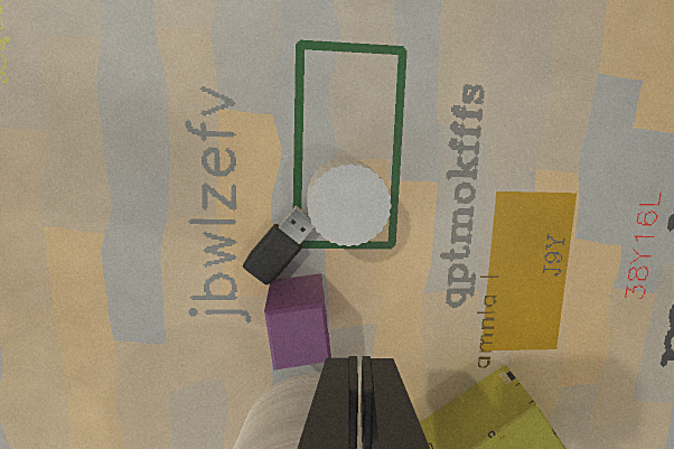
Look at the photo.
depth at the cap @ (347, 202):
18.3 cm
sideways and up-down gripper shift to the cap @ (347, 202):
0.3 cm to the left, 3.5 cm up
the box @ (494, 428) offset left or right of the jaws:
6.0 cm to the right
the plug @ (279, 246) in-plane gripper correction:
3.3 cm to the left, 1.3 cm up
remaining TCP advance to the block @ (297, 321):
5.6 cm
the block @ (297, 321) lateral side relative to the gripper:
Left
